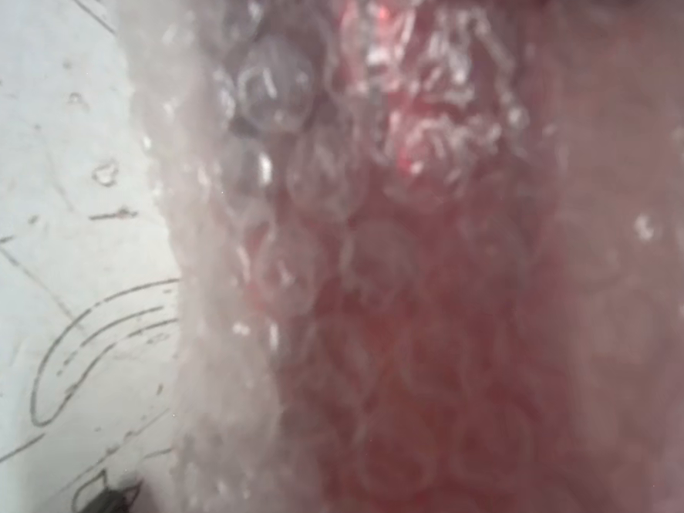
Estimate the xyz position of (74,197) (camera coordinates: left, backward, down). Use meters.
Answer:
(0.048, -0.096, -0.010)

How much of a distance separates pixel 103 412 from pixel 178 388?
0.01 metres

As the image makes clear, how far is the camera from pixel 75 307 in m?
0.10

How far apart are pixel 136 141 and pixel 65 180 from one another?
0.01m

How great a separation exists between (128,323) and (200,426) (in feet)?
0.08

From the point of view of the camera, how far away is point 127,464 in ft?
0.34

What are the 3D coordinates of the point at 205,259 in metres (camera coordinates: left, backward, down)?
(0.027, -0.104, 0.000)

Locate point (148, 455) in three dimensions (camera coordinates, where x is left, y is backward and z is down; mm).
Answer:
(37, -104, 35)

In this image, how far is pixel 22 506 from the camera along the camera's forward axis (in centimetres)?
9.7

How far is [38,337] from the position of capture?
3.77 inches

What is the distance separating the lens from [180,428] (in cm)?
10.5

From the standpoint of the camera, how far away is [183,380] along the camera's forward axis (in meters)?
0.10

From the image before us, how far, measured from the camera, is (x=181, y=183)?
0.332 ft

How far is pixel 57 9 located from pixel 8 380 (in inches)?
2.44

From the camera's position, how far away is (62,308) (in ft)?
0.32

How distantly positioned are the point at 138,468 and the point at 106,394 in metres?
0.01

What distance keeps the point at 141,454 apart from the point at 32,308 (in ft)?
0.11

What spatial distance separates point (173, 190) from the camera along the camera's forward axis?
0.10 m
